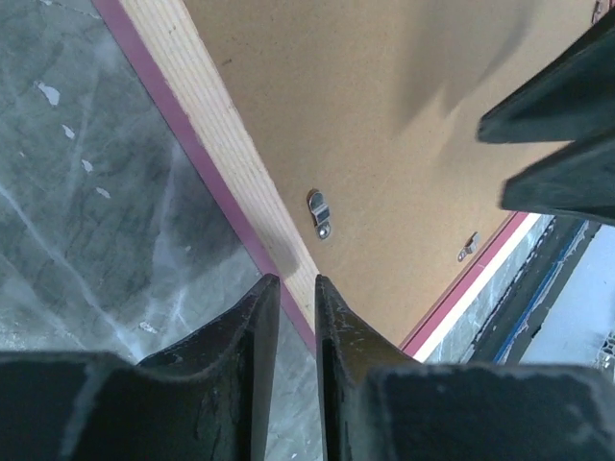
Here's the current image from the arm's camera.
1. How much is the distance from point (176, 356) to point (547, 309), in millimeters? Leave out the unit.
460
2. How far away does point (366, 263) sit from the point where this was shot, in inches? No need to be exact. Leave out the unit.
8
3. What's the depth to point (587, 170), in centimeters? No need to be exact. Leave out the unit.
14
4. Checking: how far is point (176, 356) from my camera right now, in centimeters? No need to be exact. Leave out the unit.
8
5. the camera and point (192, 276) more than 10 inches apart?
No.
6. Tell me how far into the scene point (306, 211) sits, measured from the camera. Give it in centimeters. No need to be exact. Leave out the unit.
17
